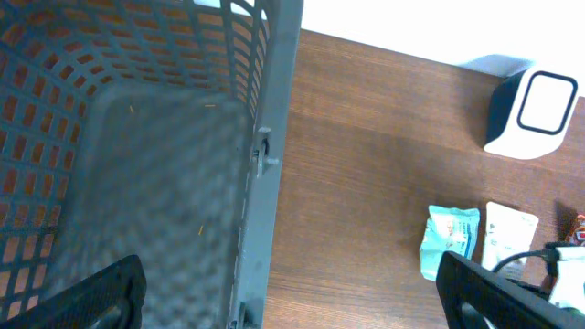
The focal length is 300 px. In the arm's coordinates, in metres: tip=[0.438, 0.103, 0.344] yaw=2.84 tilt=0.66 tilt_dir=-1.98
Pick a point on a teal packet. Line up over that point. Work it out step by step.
Teal packet: at (452, 222)
Where the gripper would land: (271, 234)
Offset right in the image ≈ 0.265 m
Offset up in the image ≈ 0.021 m
Image right, in the arm's axes = (cos(yaw), sin(yaw)) = (cos(2.84), sin(2.84)) = (-0.955, 0.297)
Image up, in the arm's axes = (-sin(yaw), cos(yaw)) = (-0.297, -0.955)
Move = offset right · image right + offset up · image up = 0.265 · (-0.955, 0.297) + 0.021 · (-0.297, -0.955) = (-0.259, 0.059) m
New position = tip + move = (0.438, 0.103) + (-0.259, 0.059) = (0.179, 0.162) m
Distance to move = √((-0.259)² + 0.059²) = 0.266 m
Lined up to begin with (within 0.02 m)? 0.266 ≥ 0.02, so no
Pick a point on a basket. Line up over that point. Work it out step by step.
Basket: at (147, 81)
Where the gripper would land: (271, 234)
Offset right in the image ≈ -0.190 m
Offset up in the image ≈ 0.217 m
Image right, in the arm's axes = (cos(yaw), sin(yaw)) = (cos(2.84), sin(2.84)) = (-0.955, 0.297)
Image up, in the arm's axes = (-sin(yaw), cos(yaw)) = (-0.297, -0.955)
Move = offset right · image right + offset up · image up = -0.190 · (-0.955, 0.297) + 0.217 · (-0.297, -0.955) = (0.117, -0.264) m
New position = tip + move = (0.438, 0.103) + (0.117, -0.264) = (0.555, -0.161) m
Distance to move = √(0.117² + (-0.264)²) = 0.289 m
Lined up to begin with (within 0.02 m)? 0.289 ≥ 0.02, so no
